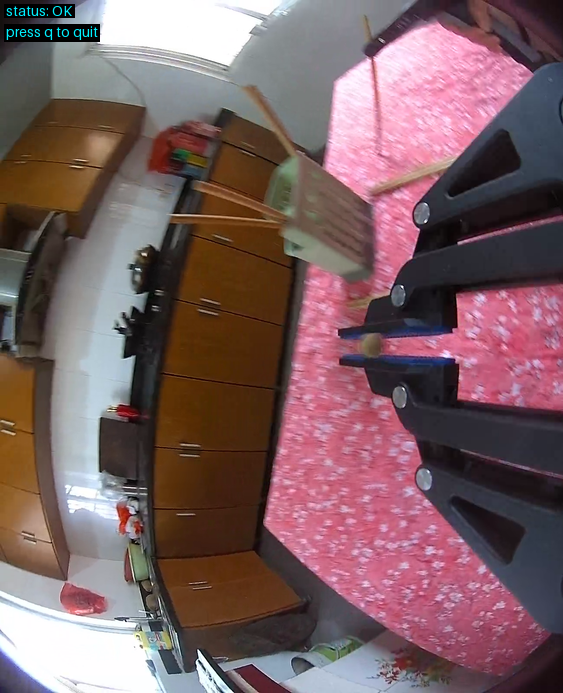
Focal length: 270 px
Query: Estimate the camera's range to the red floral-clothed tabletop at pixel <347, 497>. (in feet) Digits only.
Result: 1.0
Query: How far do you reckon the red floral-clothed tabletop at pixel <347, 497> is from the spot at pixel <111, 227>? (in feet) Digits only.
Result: 7.0
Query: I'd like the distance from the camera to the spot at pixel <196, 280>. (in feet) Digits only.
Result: 4.4
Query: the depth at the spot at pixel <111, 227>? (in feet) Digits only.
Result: 5.0
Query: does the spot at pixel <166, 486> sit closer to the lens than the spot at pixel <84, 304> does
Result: Yes.
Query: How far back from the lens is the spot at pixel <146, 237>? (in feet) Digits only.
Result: 5.5
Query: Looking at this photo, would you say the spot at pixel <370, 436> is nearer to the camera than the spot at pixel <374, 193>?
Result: Yes.
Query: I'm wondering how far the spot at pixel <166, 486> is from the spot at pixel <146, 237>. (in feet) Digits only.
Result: 5.6
